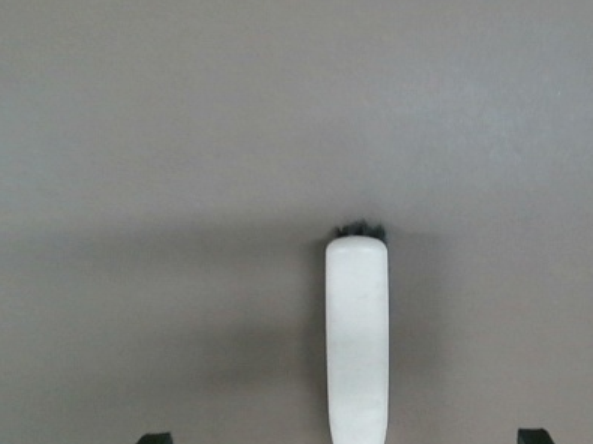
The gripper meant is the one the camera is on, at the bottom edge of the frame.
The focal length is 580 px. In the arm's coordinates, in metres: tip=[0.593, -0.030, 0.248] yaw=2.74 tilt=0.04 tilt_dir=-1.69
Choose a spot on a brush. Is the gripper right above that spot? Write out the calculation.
Brush: pixel (356, 255)
Spot straight below the gripper: (368, 297)
Offset right in the picture ~ -0.007 m
Offset up in the picture ~ 0.027 m
Picture right, in the arm's axes = (cos(yaw), sin(yaw)) = (cos(2.74), sin(2.74)) = (-0.920, 0.391)
Picture up, in the arm's axes = (-sin(yaw), cos(yaw)) = (-0.391, -0.920)
Move = offset right * picture right + offset up * picture up = -0.007 * (-0.920, 0.391) + 0.027 * (-0.391, -0.920) = (-0.004, -0.028) m
Goal = tip + move = (0.593, -0.030) + (-0.004, -0.028) = (0.589, -0.058) m
Distance to move = sqrt((-0.004)**2 + (-0.028)**2) = 0.028 m
Lined up (within 0.02 m)? 0.028 >= 0.02, so no
